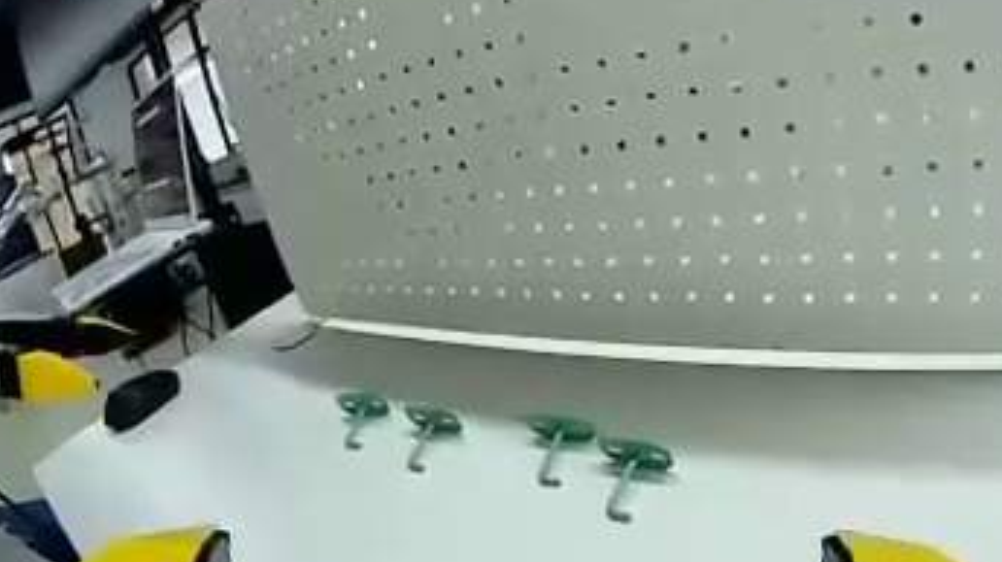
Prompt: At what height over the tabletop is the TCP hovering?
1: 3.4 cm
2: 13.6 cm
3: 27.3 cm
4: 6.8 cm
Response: 2: 13.6 cm

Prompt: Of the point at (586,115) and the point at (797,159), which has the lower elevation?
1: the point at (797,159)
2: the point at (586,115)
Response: 1: the point at (797,159)

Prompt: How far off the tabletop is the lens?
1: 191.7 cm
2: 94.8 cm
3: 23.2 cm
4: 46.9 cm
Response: 3: 23.2 cm

